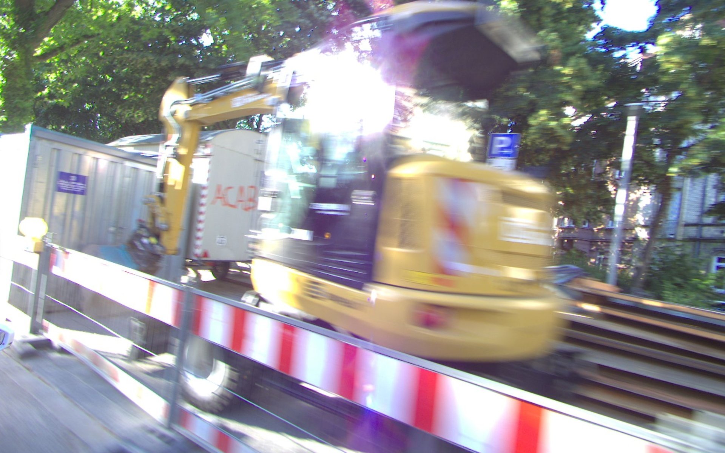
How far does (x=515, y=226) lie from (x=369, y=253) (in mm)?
864

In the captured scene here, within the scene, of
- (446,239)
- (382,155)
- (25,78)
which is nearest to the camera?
(446,239)

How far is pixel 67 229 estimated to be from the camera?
191 inches

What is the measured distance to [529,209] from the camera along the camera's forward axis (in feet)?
7.32

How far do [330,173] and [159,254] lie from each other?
3.23m

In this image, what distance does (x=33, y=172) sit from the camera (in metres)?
4.46

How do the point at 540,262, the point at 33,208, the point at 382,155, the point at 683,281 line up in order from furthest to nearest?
the point at 683,281, the point at 33,208, the point at 540,262, the point at 382,155

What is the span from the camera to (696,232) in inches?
852

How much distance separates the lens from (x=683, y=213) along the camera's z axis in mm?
22632

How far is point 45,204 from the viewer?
460 centimetres

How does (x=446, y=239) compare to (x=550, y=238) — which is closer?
(x=446, y=239)

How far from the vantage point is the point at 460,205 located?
194 centimetres

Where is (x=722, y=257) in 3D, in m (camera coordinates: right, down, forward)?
(19.57, 1.08, 20.33)

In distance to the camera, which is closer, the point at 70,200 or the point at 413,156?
the point at 413,156

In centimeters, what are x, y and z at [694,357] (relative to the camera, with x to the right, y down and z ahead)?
(309, 109, 349)

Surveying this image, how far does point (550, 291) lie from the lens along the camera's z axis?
2.60 metres

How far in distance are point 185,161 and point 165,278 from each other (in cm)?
221

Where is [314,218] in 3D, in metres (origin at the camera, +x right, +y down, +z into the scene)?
(-0.33, -0.12, 2.50)

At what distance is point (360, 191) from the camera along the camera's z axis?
2196mm

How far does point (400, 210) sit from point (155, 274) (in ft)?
15.5

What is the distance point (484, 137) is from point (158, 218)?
4.23 m

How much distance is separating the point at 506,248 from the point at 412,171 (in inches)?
26.8

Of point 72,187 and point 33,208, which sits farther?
point 72,187
